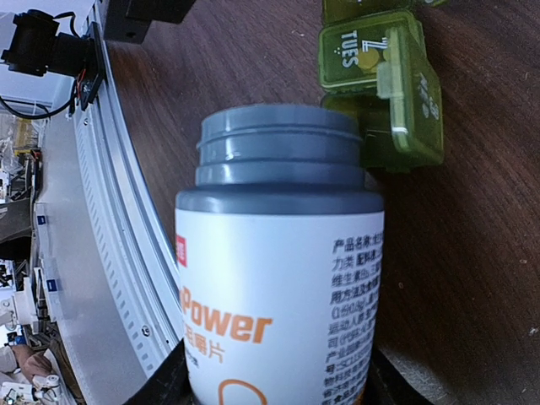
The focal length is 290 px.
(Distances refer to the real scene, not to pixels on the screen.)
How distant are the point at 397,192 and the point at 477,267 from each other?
4.4 centimetres

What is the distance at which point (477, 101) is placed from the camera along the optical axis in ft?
0.284

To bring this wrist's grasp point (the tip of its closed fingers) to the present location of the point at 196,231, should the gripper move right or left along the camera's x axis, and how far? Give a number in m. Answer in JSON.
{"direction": "left", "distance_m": 0.017}

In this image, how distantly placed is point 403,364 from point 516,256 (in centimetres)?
6.4

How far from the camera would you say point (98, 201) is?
0.277 m

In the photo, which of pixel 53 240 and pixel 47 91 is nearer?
pixel 53 240

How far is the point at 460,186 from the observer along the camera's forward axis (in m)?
0.092

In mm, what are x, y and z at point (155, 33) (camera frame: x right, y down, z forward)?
(-113, -160, 226)

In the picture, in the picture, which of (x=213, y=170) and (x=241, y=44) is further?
(x=241, y=44)

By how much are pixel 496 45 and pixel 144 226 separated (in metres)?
0.252

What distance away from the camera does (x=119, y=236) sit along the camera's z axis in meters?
0.240

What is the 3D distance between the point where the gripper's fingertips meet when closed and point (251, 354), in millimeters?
47

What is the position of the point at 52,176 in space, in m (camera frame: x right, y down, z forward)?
(-0.449, -0.048, 0.460)

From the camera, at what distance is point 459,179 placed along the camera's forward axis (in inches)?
3.63

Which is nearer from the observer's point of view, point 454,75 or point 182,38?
point 454,75

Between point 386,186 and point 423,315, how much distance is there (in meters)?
0.055

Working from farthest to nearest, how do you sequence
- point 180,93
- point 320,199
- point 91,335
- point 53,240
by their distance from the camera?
point 53,240, point 91,335, point 180,93, point 320,199

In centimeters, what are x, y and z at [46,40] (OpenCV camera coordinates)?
(-31.1, -21.8, 26.2)

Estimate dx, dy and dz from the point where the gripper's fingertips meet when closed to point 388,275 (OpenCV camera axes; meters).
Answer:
(0.045, -0.024, 0.016)

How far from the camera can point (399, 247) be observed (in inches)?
4.16

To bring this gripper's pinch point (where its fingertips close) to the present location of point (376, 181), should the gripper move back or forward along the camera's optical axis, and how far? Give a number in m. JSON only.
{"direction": "forward", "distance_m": 0.020}

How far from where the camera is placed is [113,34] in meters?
0.062

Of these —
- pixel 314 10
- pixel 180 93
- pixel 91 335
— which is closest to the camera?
pixel 314 10

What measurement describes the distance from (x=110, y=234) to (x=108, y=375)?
0.714ft

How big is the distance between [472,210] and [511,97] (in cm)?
4.7

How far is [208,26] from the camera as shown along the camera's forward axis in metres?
0.178

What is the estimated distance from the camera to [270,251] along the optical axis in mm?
51
